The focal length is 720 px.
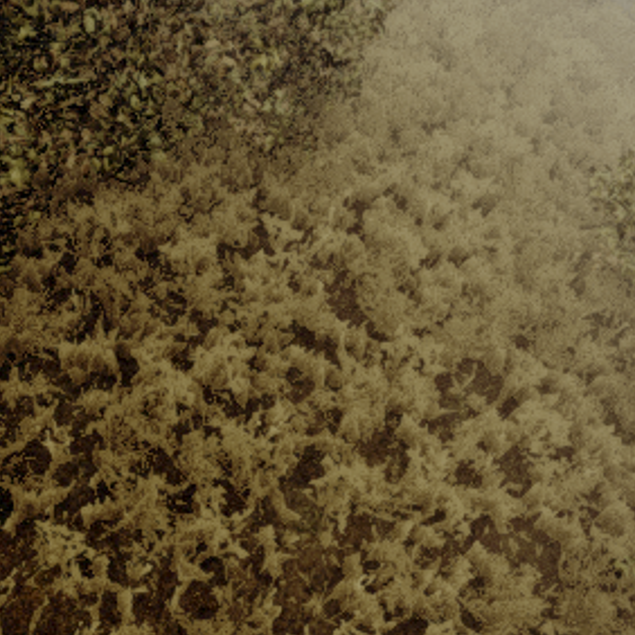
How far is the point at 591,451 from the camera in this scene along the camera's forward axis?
24.3 feet

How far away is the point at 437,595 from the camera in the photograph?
6.00 metres

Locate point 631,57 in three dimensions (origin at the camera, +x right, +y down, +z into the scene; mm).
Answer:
(5126, -4267, 11330)

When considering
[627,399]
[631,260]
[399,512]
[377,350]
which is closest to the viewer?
[399,512]

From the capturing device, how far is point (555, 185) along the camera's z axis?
29.5ft

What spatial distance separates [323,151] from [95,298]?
313 centimetres

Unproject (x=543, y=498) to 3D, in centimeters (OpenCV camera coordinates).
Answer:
(191, 144, 671)

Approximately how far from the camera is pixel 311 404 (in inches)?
268

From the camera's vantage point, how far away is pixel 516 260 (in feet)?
26.7

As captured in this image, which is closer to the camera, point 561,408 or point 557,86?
point 561,408

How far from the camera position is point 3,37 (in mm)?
4186

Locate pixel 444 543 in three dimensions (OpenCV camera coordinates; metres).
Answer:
(1.02, 1.75, 6.50)

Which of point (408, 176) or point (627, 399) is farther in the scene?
point (408, 176)

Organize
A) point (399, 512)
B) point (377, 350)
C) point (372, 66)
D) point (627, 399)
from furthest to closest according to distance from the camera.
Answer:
point (372, 66) > point (627, 399) > point (377, 350) > point (399, 512)

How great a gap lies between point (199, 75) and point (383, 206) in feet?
8.33

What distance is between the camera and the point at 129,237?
22.7ft

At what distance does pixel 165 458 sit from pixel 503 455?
10.2 feet

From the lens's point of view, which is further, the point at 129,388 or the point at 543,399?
the point at 543,399

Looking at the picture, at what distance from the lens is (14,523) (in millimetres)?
5431

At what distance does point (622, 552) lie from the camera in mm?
6323

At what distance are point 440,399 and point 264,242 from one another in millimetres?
2353

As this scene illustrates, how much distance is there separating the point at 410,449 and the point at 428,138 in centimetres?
443

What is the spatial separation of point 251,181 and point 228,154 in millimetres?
581
